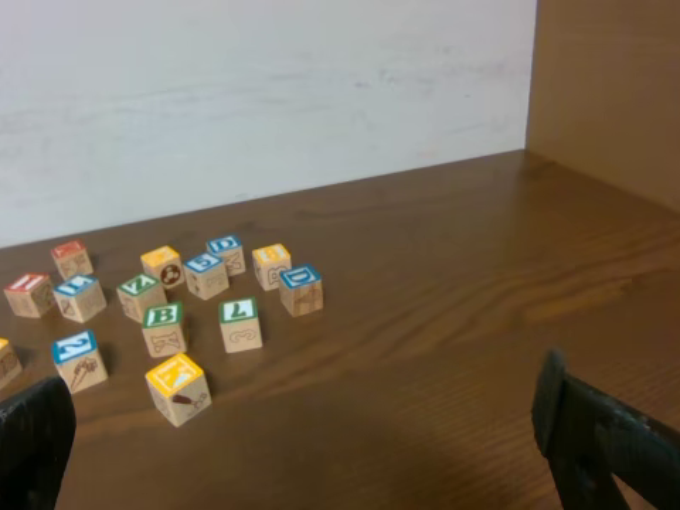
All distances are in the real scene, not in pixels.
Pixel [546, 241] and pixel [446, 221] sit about 11 cm from each other.
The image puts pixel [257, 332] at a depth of 36 cm.
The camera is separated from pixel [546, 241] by 50 cm.
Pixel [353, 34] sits 58 cm from the camera.
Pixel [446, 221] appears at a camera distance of 55 cm.
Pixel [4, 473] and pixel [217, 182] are 56 cm apart.
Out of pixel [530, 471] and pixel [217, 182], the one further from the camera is pixel [217, 182].
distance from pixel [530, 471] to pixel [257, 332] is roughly 20 cm
